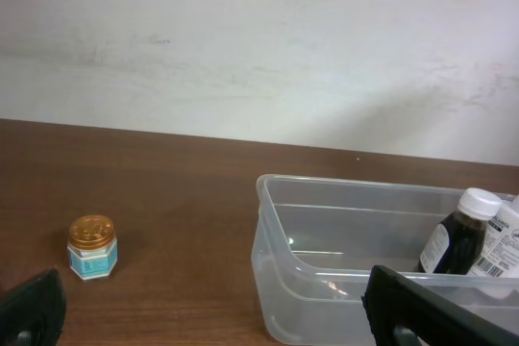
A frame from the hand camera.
Q: From the camera's view, to reach the jar, which way must the bottle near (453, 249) travel horizontally?
A: Left.
Q: In the picture, would the bottle be moved right or left to get to the container near (339, 226)?
A: Left.
